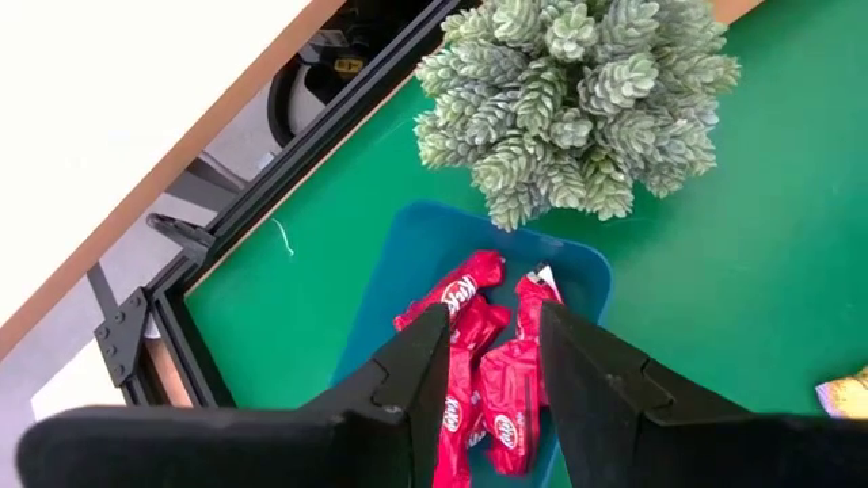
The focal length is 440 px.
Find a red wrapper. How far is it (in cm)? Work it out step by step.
Location: (478, 275)
Opposite edges: (439, 281), (461, 308)
Size in pixels = √((461 − 439)² + (308 − 281)²) = 35 px
True size ≈ 2.3 cm
Distance from the camera = focal length × true size ÷ size in pixels = 440 × 2.3 ÷ 35 = 28.9 cm
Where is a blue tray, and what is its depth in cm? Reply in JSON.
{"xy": [436, 232], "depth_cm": 28.5}
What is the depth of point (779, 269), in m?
0.246
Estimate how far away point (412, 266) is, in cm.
28.4
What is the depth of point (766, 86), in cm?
27.0
